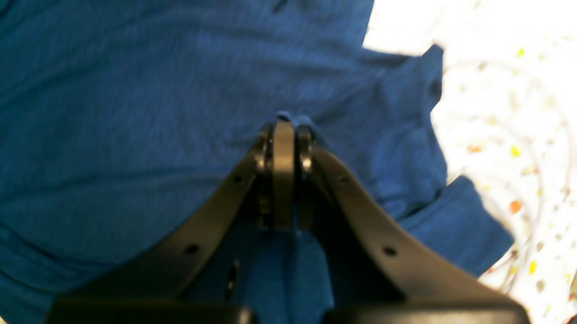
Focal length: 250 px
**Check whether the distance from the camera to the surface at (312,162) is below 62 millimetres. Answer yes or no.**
No

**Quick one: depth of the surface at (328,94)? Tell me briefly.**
The surface at (328,94) appears at a camera distance of 220 millimetres.

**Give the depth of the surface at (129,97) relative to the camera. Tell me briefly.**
The range from the camera to the surface at (129,97) is 212 millimetres.

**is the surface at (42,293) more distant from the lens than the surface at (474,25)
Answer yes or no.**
No

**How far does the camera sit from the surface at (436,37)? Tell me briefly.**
The range from the camera to the surface at (436,37) is 232 millimetres.

